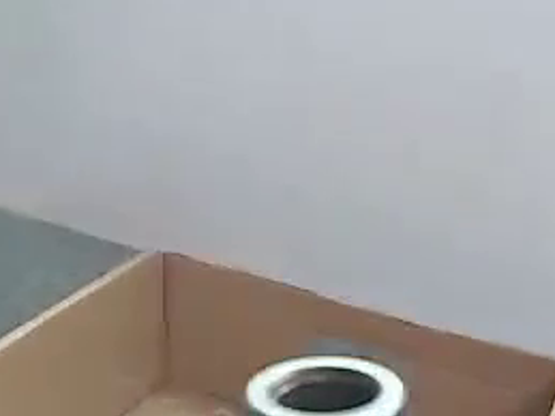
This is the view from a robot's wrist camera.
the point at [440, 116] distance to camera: 18 in
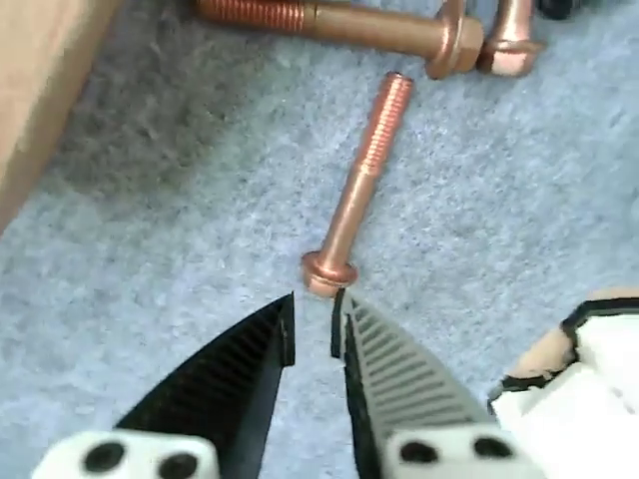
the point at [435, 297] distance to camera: 7 in
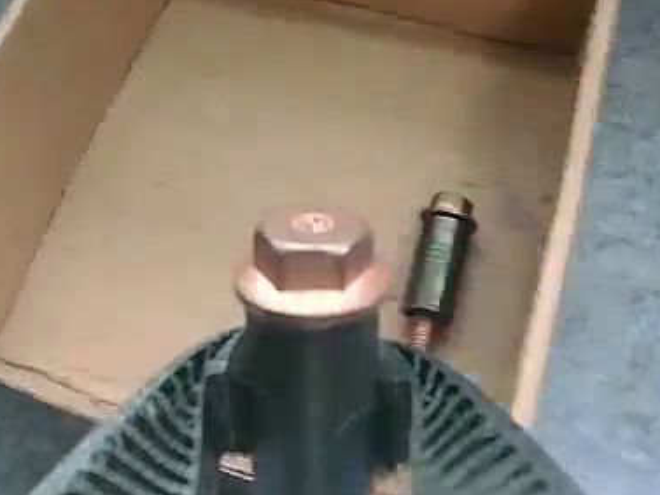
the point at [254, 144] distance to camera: 13 in
